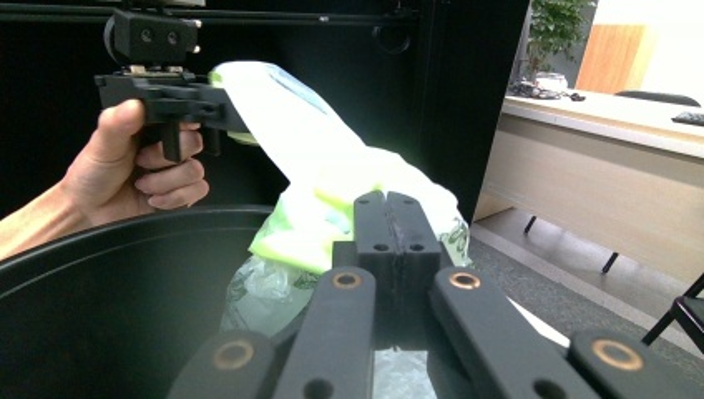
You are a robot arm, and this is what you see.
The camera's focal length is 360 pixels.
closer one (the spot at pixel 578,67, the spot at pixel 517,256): spot at pixel 517,256
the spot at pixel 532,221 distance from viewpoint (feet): 6.8
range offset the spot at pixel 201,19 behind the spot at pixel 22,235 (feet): 2.8
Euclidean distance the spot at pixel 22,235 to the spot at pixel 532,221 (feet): 7.3
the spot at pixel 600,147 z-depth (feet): 4.5
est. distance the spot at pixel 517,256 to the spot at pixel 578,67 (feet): 10.3
